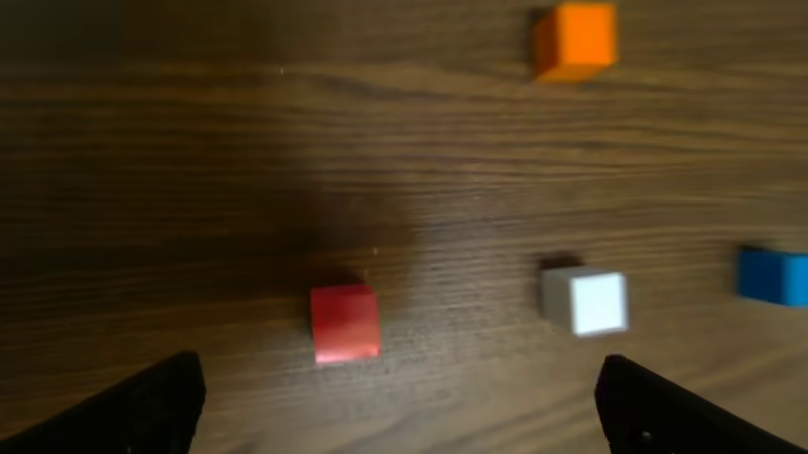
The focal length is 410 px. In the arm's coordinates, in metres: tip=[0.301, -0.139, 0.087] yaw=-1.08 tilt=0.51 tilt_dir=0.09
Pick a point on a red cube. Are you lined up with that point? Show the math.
Red cube: at (344, 323)
Where the gripper would land: (362, 316)
Error right in the image ≈ -0.007 m
Error up in the image ≈ -0.003 m
Image right, in the arm's axes = (cos(yaw), sin(yaw)) = (cos(-1.08), sin(-1.08)) = (0.471, -0.882)
Image up, in the arm's axes = (-sin(yaw), cos(yaw)) = (0.882, 0.471)
Move = error right * image right + error up * image up = -0.007 * (0.471, -0.882) + (-0.003) * (0.882, 0.471) = (-0.006, 0.005) m
Goal = tip + move = (0.301, -0.139) + (-0.006, 0.005) = (0.295, -0.134) m
Length of the move = sqrt((-0.006)^2 + 0.005^2) = 0.008 m
Lined up (within 0.02 m)? 0.008 < 0.02, so yes
